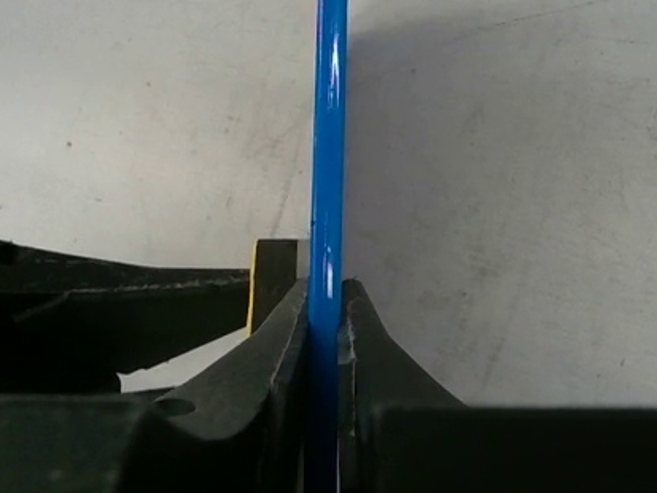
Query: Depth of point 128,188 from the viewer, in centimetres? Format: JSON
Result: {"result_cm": 44.5}
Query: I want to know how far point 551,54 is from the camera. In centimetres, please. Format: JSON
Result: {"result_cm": 25.8}
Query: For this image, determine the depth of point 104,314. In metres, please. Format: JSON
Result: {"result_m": 0.186}
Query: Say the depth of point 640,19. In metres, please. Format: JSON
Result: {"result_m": 0.235}
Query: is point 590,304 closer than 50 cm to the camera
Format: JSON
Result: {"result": true}
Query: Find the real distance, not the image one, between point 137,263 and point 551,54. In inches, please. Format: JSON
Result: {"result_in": 11.8}
